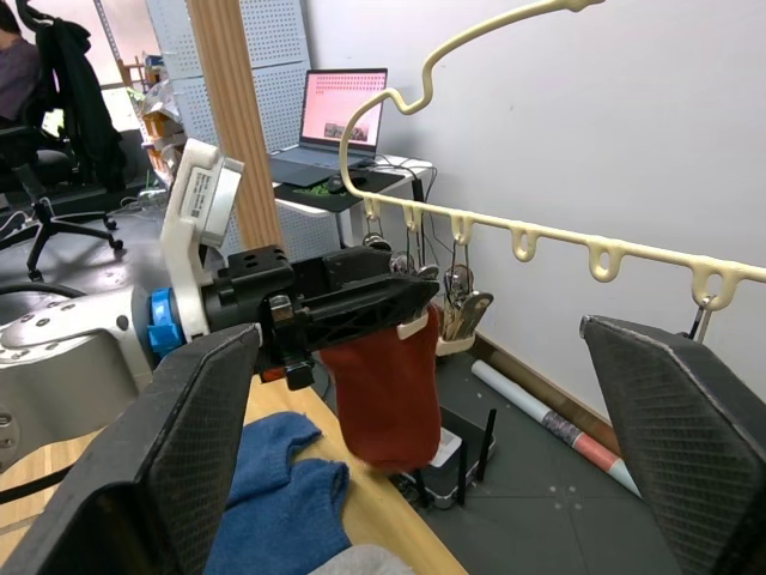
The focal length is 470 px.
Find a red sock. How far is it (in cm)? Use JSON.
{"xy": [384, 374], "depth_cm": 29.8}
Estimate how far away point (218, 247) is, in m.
0.213
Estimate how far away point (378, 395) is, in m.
0.311
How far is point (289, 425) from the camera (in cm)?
43.8
